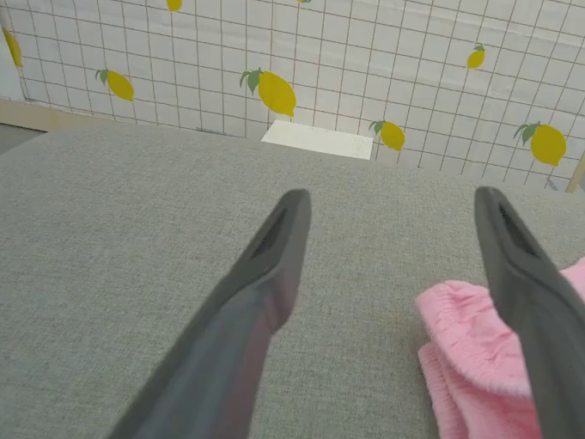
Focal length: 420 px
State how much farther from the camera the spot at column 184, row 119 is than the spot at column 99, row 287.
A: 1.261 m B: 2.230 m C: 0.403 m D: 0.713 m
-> D
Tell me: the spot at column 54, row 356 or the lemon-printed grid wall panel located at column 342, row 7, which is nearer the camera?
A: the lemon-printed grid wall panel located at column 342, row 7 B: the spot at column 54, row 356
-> B
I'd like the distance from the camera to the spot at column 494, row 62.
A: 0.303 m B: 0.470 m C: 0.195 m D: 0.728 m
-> D
